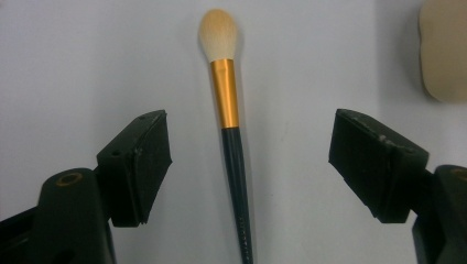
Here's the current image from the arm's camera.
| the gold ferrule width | 1.2 centimetres |
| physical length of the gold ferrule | 4.5 centimetres |
